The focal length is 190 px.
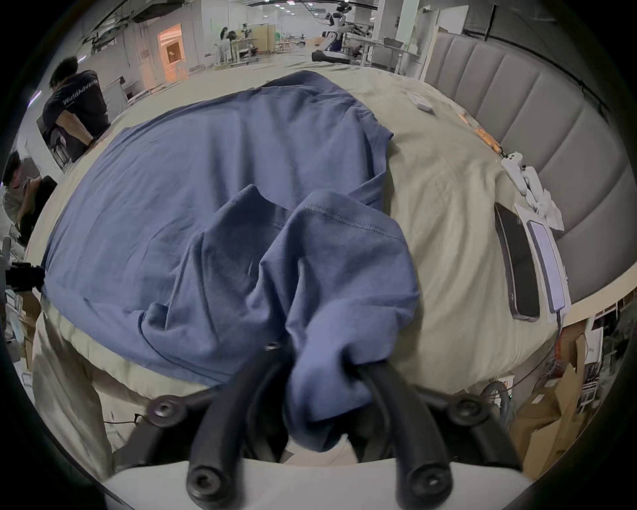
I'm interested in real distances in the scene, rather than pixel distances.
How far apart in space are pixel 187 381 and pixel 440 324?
190 mm

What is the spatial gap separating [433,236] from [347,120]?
201 millimetres

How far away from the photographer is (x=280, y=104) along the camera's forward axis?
0.840 feet

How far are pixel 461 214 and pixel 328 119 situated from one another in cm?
22.6

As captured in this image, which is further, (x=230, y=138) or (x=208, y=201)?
(x=230, y=138)

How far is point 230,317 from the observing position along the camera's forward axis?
10.4 cm

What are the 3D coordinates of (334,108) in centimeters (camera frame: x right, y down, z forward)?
(2.7, -25.1, 25.8)

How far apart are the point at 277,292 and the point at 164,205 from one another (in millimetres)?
159

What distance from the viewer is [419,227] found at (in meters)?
0.157

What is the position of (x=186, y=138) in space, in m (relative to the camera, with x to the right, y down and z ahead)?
(-0.205, -0.181, 0.207)

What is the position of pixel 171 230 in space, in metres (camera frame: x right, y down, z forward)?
(-0.136, -0.022, 0.138)

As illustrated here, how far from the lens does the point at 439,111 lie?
344 mm

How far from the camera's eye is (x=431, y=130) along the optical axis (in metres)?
0.265

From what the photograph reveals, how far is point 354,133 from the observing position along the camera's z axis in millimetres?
203

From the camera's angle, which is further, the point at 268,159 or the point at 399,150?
the point at 399,150

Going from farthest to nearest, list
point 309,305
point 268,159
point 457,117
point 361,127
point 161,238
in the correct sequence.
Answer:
point 457,117 → point 361,127 → point 268,159 → point 161,238 → point 309,305

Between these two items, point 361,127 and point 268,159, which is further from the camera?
point 361,127

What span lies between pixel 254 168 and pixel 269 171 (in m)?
0.018

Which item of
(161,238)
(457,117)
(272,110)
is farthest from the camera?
(457,117)

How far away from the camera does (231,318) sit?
104mm

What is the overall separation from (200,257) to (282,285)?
5.9 cm

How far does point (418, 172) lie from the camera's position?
0.194 m

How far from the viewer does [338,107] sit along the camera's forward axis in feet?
0.840
